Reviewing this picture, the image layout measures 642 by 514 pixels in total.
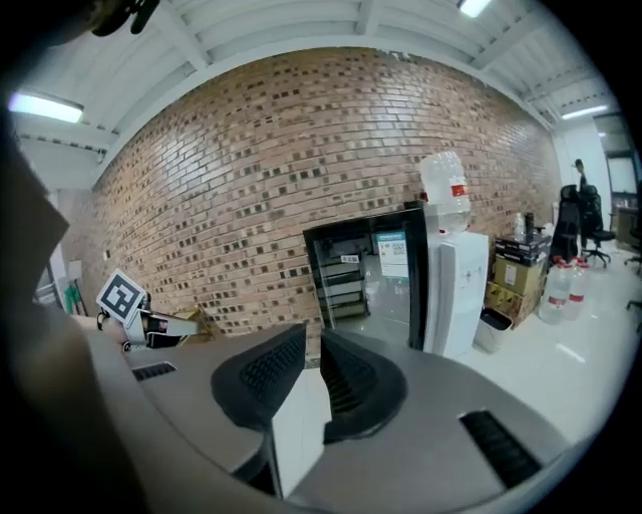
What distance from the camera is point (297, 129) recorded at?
0.761 metres

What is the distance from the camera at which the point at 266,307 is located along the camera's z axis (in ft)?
3.095

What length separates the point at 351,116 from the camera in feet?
2.460

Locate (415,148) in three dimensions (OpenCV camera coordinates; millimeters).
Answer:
(636, -667, 782)

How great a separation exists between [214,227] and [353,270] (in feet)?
2.948

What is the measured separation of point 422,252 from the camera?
271 mm

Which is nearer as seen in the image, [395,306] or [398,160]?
[395,306]

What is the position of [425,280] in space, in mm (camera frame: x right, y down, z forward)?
(226, 65, 277)

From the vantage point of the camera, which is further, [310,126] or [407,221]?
[310,126]

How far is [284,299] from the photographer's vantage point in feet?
3.065

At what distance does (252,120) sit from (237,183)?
424 millimetres

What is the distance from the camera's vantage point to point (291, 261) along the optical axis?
893 mm

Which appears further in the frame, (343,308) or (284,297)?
(284,297)

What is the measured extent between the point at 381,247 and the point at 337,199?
1.884 feet

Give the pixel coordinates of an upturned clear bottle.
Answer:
(448, 202)

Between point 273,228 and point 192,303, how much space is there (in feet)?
2.972

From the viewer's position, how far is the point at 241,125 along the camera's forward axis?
29.21 inches

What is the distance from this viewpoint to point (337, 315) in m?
0.532
